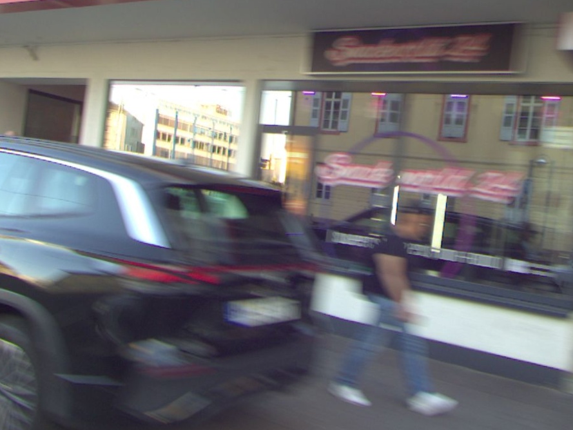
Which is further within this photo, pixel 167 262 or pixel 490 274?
pixel 490 274

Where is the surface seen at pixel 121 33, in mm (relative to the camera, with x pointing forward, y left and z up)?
(8955, 2267, 2423)

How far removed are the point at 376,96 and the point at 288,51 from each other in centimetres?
126

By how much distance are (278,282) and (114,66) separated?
23.2 feet

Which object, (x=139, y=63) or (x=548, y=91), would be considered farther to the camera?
(x=139, y=63)

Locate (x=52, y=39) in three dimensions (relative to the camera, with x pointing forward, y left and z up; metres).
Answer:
(10.03, 3.58, 2.60)

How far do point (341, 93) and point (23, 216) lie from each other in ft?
14.9

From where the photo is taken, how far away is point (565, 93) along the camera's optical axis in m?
5.90

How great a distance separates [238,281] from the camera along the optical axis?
10.8 ft

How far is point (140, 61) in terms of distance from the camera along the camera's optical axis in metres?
9.26

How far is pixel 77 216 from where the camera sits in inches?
132

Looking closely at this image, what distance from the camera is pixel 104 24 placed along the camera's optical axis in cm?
860

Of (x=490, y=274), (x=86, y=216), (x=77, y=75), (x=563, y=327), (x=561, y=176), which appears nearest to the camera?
(x=86, y=216)

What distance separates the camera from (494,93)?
6.24 m

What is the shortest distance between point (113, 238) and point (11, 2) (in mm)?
6345

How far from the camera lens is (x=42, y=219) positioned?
347 cm

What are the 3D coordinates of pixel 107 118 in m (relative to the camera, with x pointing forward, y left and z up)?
(9.71, 2.65, 1.40)

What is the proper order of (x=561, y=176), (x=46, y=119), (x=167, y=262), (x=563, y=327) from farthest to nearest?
1. (x=561, y=176)
2. (x=46, y=119)
3. (x=563, y=327)
4. (x=167, y=262)

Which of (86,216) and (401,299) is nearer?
(86,216)

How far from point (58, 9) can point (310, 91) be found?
3.29 metres

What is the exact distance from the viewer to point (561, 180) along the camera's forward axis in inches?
1084

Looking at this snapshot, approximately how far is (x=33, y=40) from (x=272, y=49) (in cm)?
455

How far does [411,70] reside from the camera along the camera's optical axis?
658 cm
